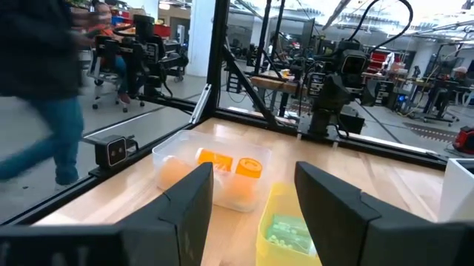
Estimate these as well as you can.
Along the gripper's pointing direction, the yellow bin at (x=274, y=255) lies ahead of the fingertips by 3.3 inches.
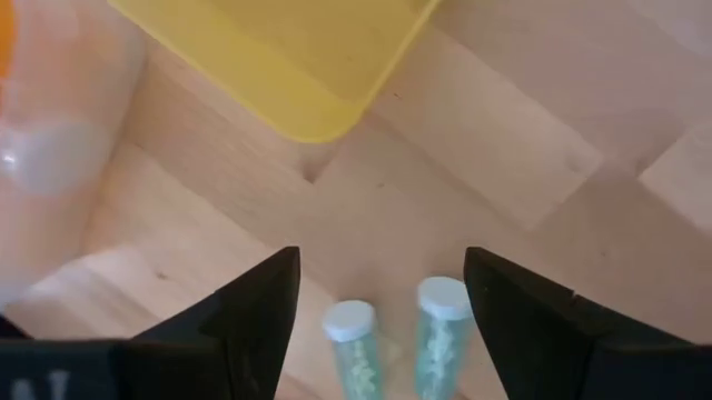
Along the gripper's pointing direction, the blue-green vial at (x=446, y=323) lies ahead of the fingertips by 1.8 inches.
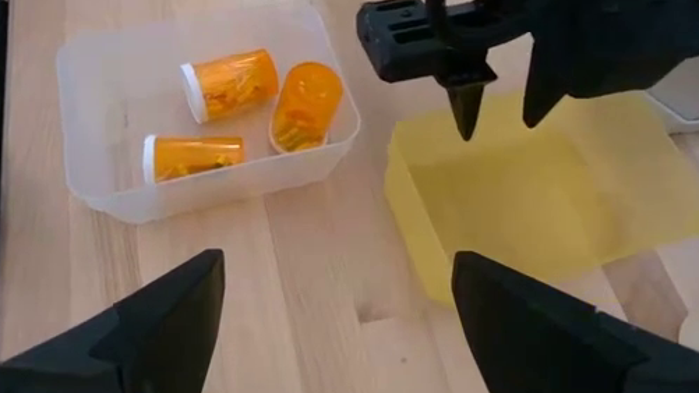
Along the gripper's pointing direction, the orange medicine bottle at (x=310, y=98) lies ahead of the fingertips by 8.4 inches.
